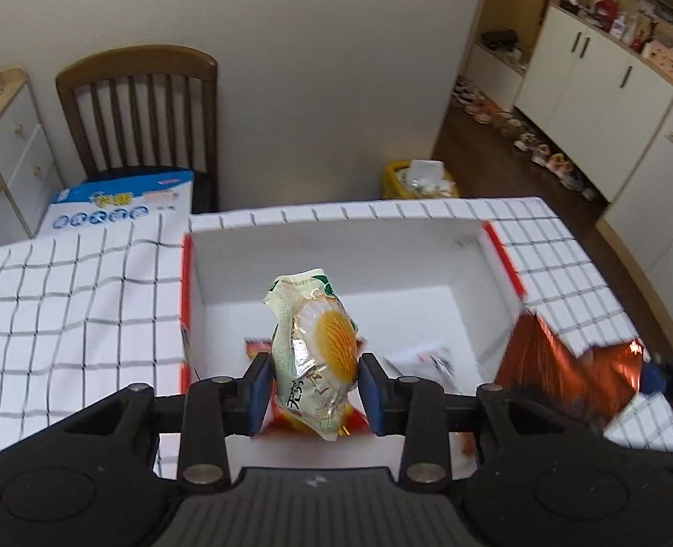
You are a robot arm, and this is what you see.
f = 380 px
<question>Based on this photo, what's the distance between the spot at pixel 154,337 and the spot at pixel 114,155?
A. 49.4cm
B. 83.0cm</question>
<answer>B</answer>
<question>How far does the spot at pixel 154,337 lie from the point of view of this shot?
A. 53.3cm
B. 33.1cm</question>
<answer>B</answer>
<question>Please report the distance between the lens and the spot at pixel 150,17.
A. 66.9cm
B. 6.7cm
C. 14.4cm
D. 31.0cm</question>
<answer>A</answer>
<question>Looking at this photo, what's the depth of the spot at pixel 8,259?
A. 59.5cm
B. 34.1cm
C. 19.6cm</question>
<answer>B</answer>
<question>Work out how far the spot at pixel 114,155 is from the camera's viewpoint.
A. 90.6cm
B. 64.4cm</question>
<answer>A</answer>
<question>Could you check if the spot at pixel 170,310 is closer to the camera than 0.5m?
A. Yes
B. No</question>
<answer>A</answer>
